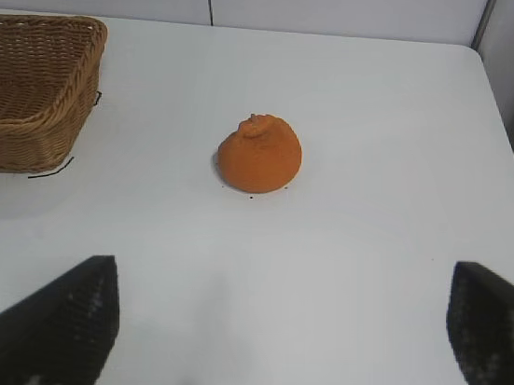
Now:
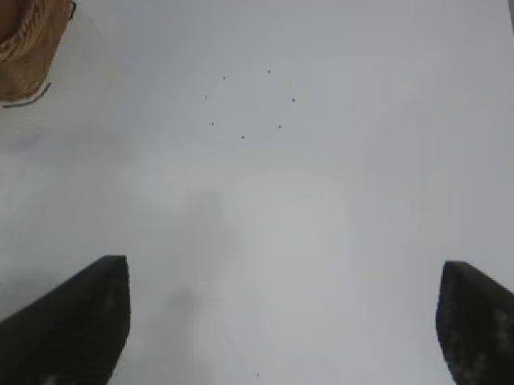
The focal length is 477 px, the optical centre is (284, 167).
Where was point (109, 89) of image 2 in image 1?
[128, 161]
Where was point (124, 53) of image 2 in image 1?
[143, 130]
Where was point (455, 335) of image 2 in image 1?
on the gripper
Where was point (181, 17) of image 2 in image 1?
[195, 100]
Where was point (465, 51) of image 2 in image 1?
[455, 124]
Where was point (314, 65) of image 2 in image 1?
[317, 137]
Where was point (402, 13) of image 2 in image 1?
[394, 94]
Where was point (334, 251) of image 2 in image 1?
[344, 302]
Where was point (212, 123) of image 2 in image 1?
[222, 187]
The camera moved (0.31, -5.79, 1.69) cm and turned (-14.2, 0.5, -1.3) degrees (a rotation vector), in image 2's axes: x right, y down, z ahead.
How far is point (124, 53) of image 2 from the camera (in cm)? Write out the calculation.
Same point in image 1: (143, 130)
Lens distortion: small
Corrected for the turn = (143, 130) rotated by (14.2, -0.5, 1.3) degrees = (133, 2)
Parallax in y = 2 - 53 = -51 px
Pixels from centre = 2 - 167 = -165 px
Depth = (focal length · move down - pixels from centre · move ahead) / parallax = (477 · (-5.79) - (-165) · 1.69) / (-51) = (-2761.83 - (-278.85)) / (-51) = -2482.98 / (-51) = 48.7 cm
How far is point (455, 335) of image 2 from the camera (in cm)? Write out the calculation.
Same point in image 1: it moves with the camera, so can't triangulate
Depth by eye ≈ 11.1 cm
